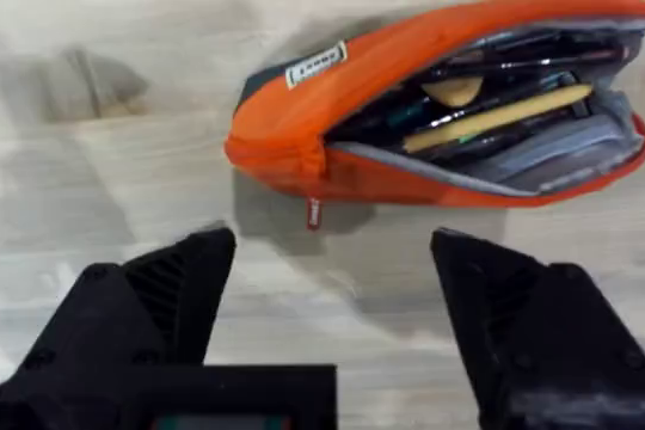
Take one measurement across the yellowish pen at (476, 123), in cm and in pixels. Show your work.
Real size ~ 11.3 cm
Endpoints: (404, 146), (593, 88)
Apparent size = sqrt((593 - 404)**2 + (146 - 88)**2) = 198 px
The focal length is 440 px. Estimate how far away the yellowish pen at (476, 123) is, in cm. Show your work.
Distance = focal length * real size / apparent size = 440 * 11.3 / 198 = 25.1 cm
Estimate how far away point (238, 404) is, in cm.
10.9
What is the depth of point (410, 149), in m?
0.245
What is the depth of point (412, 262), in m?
0.317
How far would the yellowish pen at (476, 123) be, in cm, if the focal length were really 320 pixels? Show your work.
Distance = focal length * real size / apparent size = 320 * 11.3 / 198 = 18.3 cm
